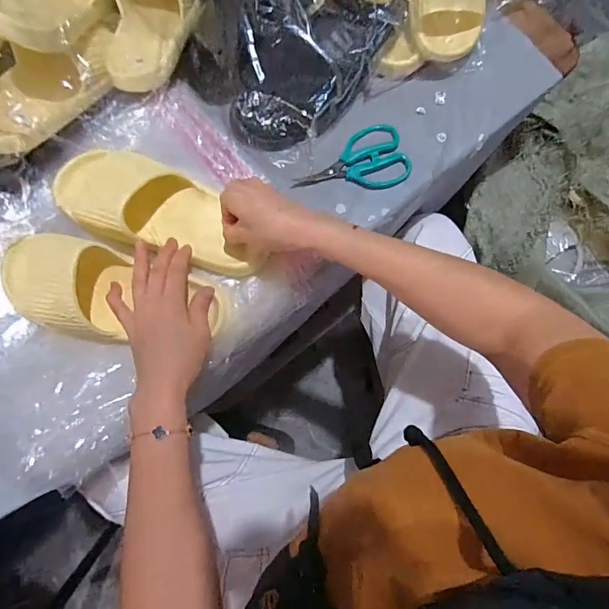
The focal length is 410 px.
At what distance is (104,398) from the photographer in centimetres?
47.5

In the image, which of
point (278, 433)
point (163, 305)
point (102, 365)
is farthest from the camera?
point (278, 433)

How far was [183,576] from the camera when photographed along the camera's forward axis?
362 millimetres

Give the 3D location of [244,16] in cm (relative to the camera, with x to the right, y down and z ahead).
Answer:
(-6.9, -33.8, 49.5)

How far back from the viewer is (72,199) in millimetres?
510

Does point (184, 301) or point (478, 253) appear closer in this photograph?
point (184, 301)

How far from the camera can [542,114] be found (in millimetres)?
711

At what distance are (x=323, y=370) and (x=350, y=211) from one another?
2.307 ft

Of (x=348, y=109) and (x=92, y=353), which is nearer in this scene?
(x=92, y=353)

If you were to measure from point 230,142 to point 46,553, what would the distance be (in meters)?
0.86

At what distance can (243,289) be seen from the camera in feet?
1.65

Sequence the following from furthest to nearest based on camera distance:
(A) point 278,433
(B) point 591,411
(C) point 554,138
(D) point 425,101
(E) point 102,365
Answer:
1. (A) point 278,433
2. (C) point 554,138
3. (D) point 425,101
4. (E) point 102,365
5. (B) point 591,411

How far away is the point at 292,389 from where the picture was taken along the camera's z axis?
1.15 metres

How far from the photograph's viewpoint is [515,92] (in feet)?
1.81

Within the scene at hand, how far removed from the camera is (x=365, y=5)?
50.6 centimetres

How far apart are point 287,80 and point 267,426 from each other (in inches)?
33.79

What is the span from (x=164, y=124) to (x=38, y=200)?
0.18 metres

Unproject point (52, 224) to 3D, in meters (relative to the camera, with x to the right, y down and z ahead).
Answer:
(-0.298, -0.096, 0.525)

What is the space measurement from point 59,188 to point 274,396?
760mm

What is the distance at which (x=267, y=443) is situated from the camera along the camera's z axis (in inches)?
43.67

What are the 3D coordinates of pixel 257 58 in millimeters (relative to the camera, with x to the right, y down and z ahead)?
(-54, -296, 505)

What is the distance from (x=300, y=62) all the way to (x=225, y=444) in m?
0.53

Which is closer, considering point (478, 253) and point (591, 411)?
point (591, 411)
